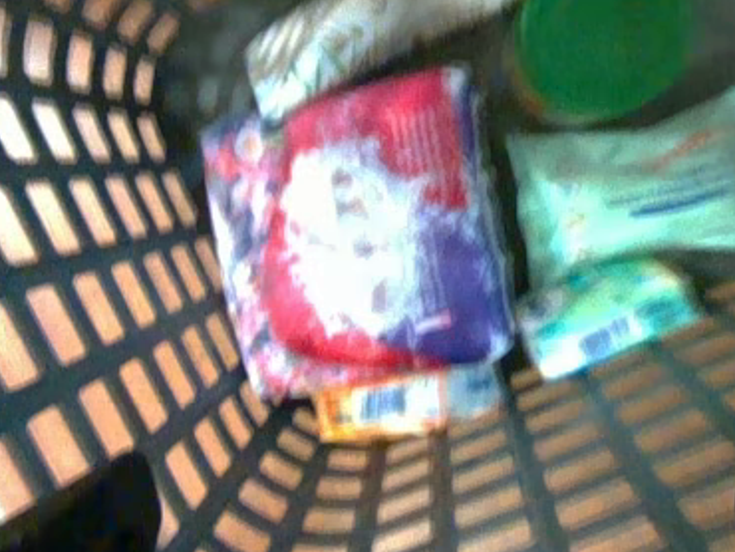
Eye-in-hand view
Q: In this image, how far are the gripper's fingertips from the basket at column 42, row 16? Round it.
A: 24 cm
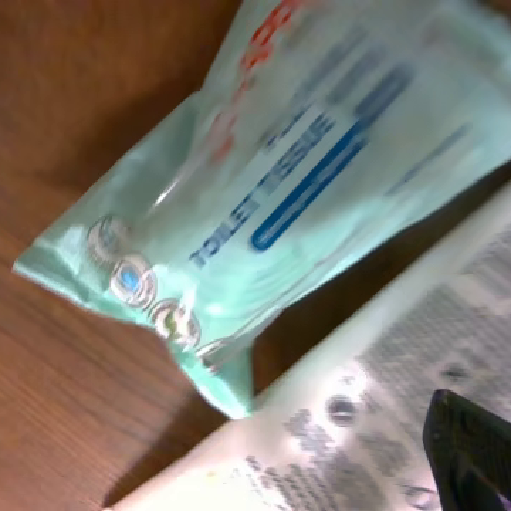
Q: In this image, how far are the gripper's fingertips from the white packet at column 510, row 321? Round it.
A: 7 cm
